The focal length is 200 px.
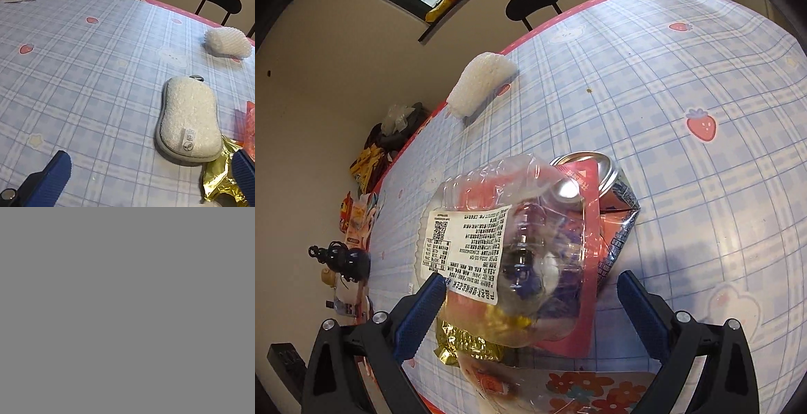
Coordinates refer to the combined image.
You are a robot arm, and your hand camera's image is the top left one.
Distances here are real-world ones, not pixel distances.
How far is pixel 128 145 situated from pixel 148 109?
65mm

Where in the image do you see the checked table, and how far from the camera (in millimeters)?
(73, 70), 305 millimeters

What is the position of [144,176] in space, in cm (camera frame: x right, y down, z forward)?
(1.9, 8.6, 22.6)

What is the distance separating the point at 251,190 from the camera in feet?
0.252

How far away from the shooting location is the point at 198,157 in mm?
230

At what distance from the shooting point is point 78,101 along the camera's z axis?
27.3 cm

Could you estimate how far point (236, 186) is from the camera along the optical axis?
212 millimetres

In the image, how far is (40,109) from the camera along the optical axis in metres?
0.252

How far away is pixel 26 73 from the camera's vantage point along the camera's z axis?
28.2 cm

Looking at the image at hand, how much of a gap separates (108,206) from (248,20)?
1605mm

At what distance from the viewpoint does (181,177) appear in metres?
0.232

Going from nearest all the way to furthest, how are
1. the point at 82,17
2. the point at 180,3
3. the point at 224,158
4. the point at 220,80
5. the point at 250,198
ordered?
the point at 250,198
the point at 224,158
the point at 220,80
the point at 82,17
the point at 180,3

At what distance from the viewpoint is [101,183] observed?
8.29 inches

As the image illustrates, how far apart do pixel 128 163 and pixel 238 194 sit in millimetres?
145

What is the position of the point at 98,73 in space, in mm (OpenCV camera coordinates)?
(-47, -46, 312)

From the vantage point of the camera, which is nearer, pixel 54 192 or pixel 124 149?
pixel 54 192

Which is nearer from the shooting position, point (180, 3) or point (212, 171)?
point (212, 171)

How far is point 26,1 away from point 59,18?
0.446 ft
